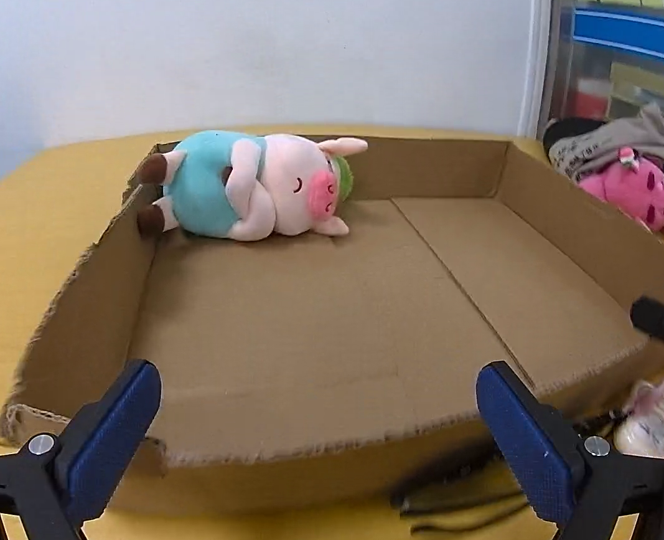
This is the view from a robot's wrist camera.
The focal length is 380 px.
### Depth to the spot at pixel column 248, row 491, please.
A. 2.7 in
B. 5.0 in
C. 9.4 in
B.

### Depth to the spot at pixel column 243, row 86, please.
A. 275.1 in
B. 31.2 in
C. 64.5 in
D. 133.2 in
B.

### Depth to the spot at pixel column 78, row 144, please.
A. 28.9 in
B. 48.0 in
A.

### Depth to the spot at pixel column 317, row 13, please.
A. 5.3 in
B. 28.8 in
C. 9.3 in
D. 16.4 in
B.

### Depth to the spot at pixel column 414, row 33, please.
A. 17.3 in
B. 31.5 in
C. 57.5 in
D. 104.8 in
B.

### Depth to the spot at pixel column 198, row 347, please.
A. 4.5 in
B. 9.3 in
B.

